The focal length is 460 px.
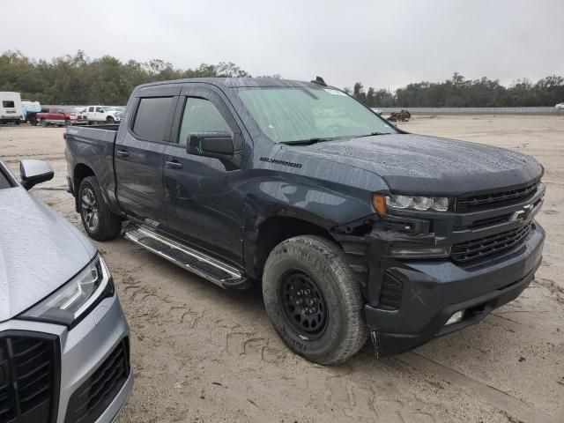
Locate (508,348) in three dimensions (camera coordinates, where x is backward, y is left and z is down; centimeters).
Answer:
(-327, -159, 97)

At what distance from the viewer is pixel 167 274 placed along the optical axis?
4664mm

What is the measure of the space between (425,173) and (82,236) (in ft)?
6.23

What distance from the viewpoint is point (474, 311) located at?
2.74m

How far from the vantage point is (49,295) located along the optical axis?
1860mm

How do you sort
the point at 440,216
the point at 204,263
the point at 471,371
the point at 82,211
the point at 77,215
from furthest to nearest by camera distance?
the point at 77,215 > the point at 82,211 > the point at 204,263 > the point at 471,371 > the point at 440,216

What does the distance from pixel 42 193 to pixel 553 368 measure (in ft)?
29.1

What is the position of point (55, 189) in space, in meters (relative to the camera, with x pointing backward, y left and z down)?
(-9.41, 4.59, -0.44)

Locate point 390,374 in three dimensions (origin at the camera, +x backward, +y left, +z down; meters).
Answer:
(-2.99, -0.70, 1.05)

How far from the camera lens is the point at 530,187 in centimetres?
303

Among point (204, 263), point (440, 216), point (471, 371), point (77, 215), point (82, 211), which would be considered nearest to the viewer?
point (440, 216)

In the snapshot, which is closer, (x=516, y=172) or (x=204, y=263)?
(x=516, y=172)

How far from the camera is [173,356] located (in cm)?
317

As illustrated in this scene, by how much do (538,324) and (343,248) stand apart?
1966 mm

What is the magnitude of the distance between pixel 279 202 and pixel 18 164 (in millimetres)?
13088

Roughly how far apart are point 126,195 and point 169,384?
97.0 inches

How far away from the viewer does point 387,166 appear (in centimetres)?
265

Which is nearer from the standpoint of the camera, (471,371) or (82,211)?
(471,371)

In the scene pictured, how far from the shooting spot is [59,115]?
36938mm

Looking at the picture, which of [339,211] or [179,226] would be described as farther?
[179,226]

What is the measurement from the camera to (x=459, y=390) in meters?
2.80

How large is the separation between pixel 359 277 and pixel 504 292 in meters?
0.92

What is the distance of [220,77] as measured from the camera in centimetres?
405
